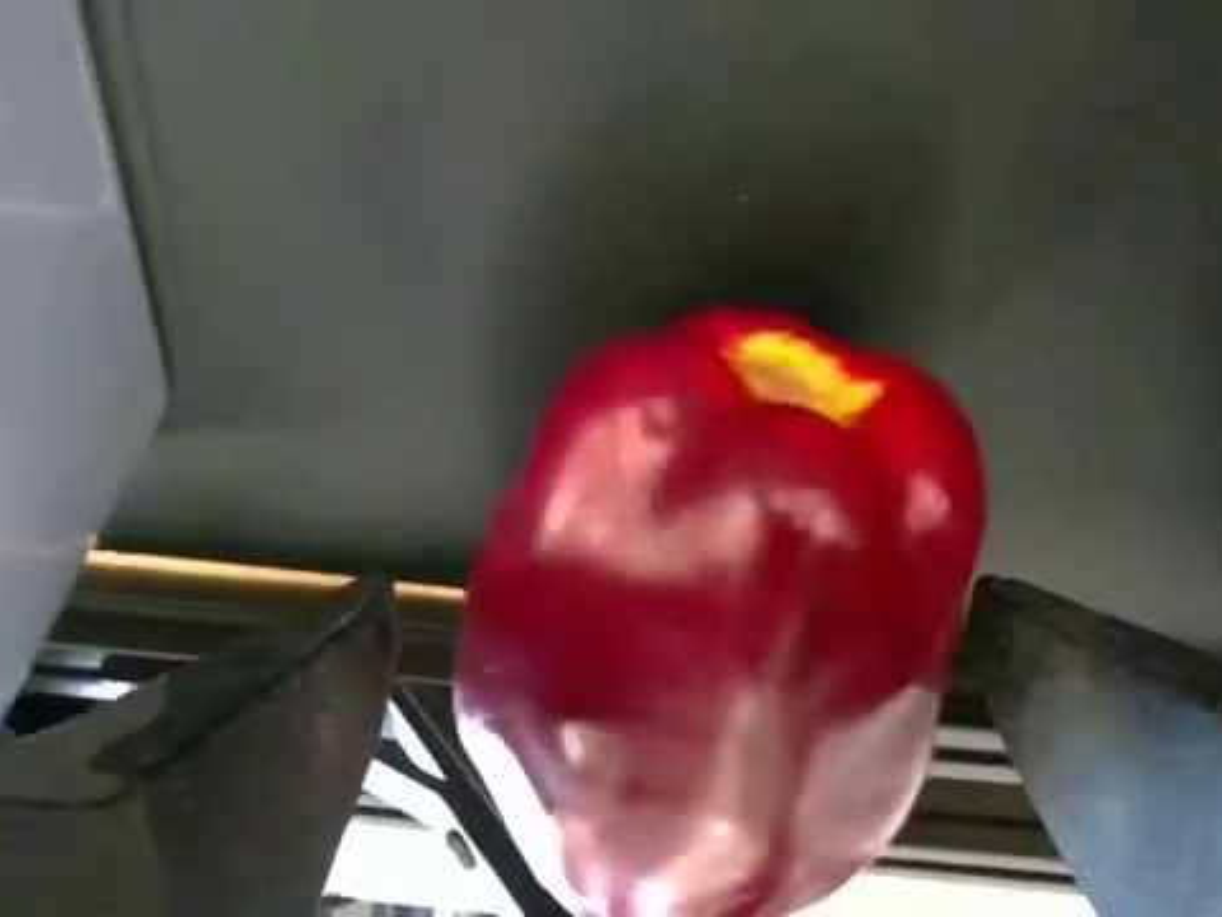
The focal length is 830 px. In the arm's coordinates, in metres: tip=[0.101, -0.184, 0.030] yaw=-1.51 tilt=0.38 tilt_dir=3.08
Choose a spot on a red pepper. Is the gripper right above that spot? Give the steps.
Red pepper: pixel (749, 564)
Going straight down, the gripper lands at: (684, 397)
Gap right in the image ≈ 0.005 m
Gap up in the image ≈ 0.020 m, after correcting for the viewing angle (in raw pixels, the point is below the landing spot)
Image right, in the arm's axes = (cos(yaw), sin(yaw)) = (cos(-1.51), sin(-1.51)) = (0.061, -0.998)
Image up, in the arm's axes = (-sin(yaw), cos(yaw)) = (0.998, 0.061)
Move = gap right · image right + gap up · image up = 0.005 · (0.061, -0.998) + 0.020 · (0.998, 0.061) = (0.020, -0.004) m
New position = tip + move = (0.101, -0.184) + (0.020, -0.004) = (0.121, -0.188) m
Length of the move = √(0.020² + (-0.004)²) = 0.02040 m
Lined up (within 0.02 m)? 0.02040 ≥ 0.02, so no
